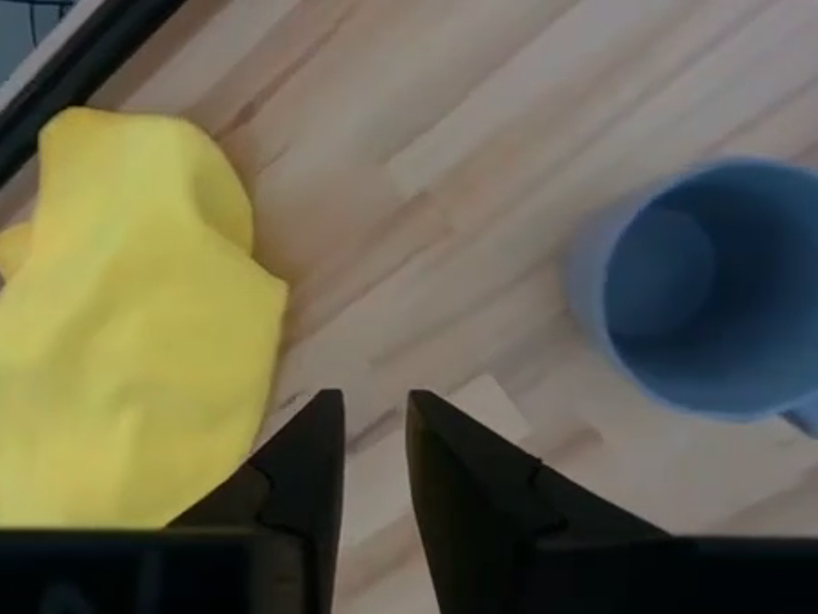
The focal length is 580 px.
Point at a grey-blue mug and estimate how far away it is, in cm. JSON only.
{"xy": [729, 266], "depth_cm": 26.3}
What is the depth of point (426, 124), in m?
0.297
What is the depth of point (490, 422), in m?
0.314
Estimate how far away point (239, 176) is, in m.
0.319
